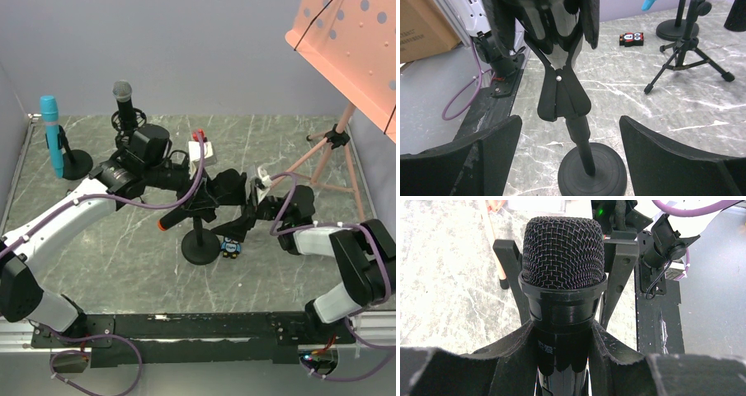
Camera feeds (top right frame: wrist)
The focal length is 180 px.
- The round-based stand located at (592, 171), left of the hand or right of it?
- Right.
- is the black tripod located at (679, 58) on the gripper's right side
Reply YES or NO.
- YES.
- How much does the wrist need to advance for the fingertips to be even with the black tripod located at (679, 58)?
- 23 cm.
